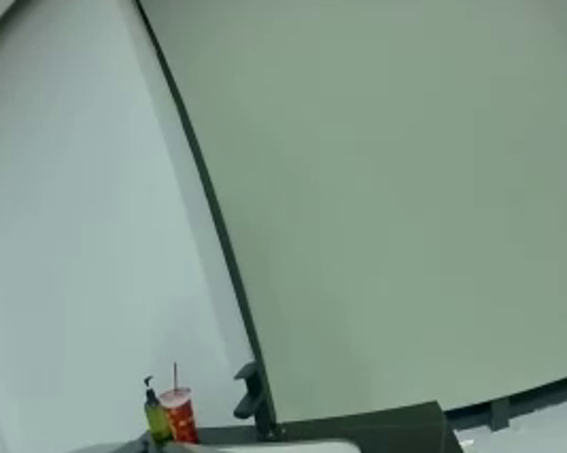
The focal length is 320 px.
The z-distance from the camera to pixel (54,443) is 0.923 meters.
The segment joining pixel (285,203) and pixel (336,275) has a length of 0.272 meters.
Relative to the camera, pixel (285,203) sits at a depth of 1.052 meters.
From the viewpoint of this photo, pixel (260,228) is 1.066 meters away.
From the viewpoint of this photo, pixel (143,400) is 0.884 meters away.
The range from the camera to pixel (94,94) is 0.974 meters.
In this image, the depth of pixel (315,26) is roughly 1.048 meters.
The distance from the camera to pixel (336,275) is 1.016 meters.
